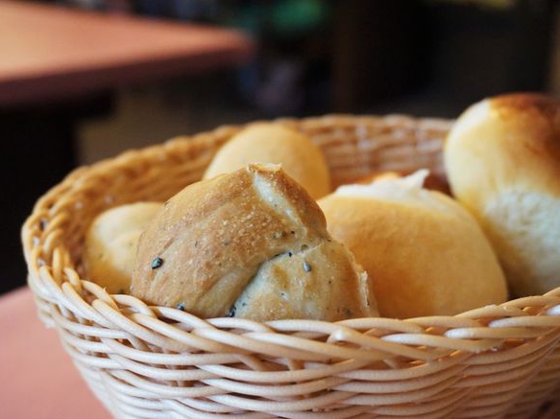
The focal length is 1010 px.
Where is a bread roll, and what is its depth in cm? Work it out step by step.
Location: (249, 252)
Edges: (143, 235), (364, 273)
Span in the image = √((364 − 143)² + (273 − 235)²) = 224 px
Real span ≈ 7.5 cm
Distance = focal length × real span / span in the image = 1010 × 7.5 / 224 = 33.8 cm
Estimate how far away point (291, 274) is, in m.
0.333
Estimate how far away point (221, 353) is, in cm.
31.1
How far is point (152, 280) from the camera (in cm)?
34.4
